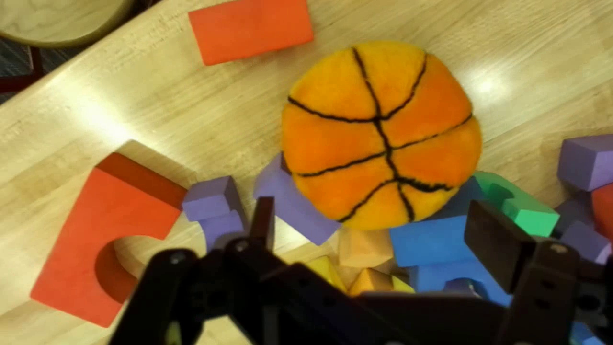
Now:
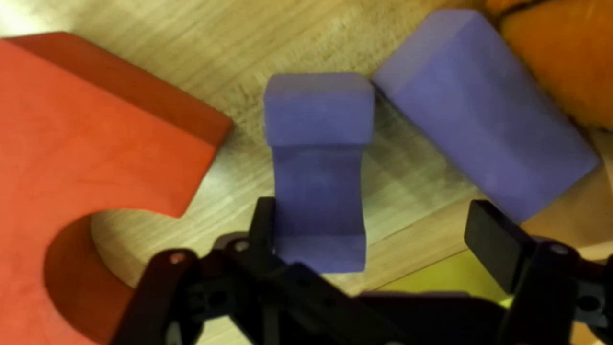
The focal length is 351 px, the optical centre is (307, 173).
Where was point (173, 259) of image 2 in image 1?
on the gripper
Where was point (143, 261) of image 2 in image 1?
[142, 262]
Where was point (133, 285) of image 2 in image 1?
[136, 276]
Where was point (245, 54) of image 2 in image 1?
[198, 164]
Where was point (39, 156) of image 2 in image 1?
[103, 212]
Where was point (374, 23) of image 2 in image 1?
[257, 154]
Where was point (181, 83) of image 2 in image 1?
[166, 175]
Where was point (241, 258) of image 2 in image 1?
on the gripper
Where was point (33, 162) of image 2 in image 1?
[100, 214]
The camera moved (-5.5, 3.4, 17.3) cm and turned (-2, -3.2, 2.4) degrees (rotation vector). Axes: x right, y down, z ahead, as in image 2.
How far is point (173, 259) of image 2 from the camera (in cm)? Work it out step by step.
Match in image 1: it moves with the camera, so can't triangulate
Depth ≈ 10.3 cm
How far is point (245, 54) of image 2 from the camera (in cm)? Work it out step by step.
Match in image 1: (198, 164)
Lens distortion: small
Without the rotation = (198, 164) rotated by (2, 3.2, -2.4) degrees = (218, 156)
Shift in y = 156 - 54 = 102 px
Pixels from centre = 156 - 173 = -17 px
Depth = (focal length · move down - pixels from centre · move ahead) / shift = (351 · 3.4 - (-17) · 17.3) / 102 = (1193.4 - (-294.1)) / 102 = 1487.5 / 102 = 14.6 cm
